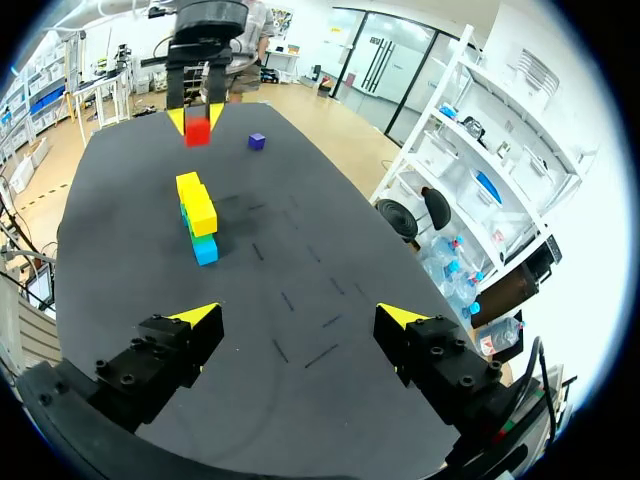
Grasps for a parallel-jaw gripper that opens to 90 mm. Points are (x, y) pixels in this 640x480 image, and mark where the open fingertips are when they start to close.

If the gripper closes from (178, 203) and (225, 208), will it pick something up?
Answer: No

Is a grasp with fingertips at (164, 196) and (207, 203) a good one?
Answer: No

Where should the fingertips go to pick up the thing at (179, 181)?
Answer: [[178, 217], [215, 205]]

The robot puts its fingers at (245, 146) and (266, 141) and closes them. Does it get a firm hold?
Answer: Yes

